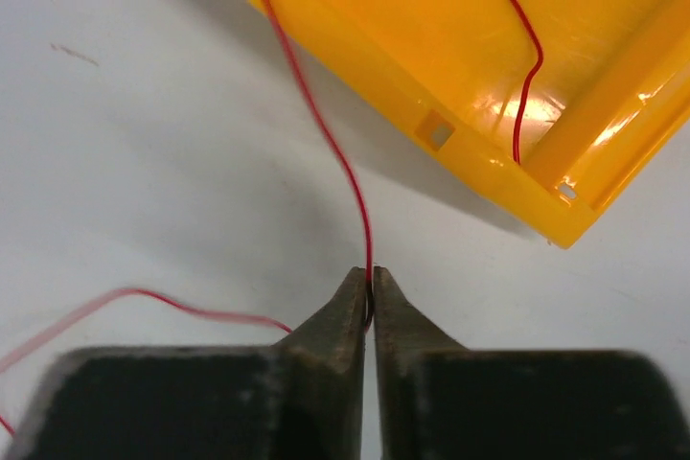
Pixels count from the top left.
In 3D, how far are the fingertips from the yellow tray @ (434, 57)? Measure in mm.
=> 89 millimetres
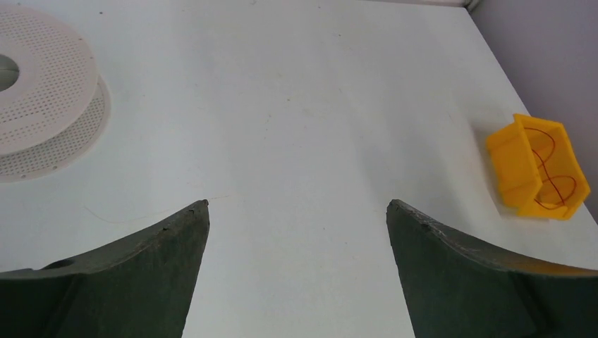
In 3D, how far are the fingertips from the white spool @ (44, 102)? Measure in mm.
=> 340 millimetres
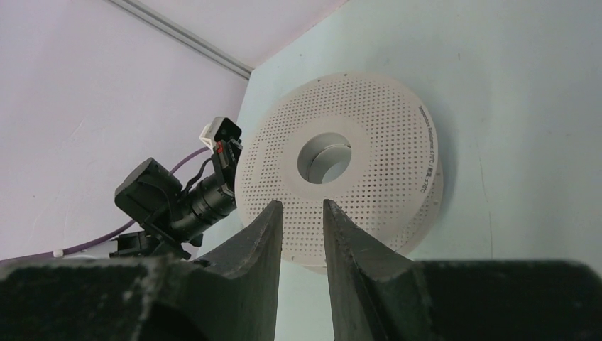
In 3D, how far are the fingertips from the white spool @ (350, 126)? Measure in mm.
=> 155 millimetres
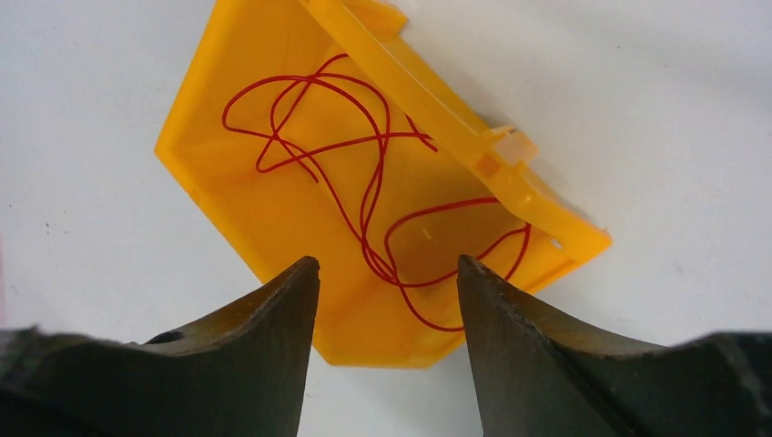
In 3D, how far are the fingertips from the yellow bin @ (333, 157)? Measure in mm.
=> 113 millimetres
